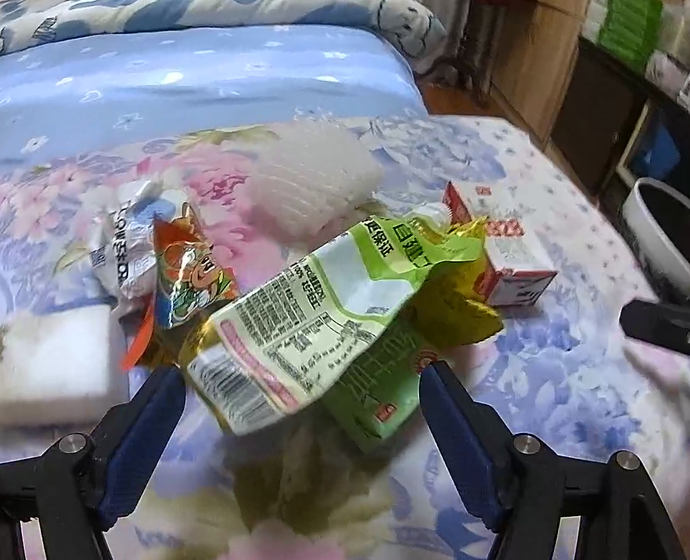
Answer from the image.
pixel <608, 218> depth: 112 centimeters
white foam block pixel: <47, 364>
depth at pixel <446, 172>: 31 centimeters
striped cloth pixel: No striped cloth visible
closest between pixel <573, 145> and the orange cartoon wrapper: The orange cartoon wrapper
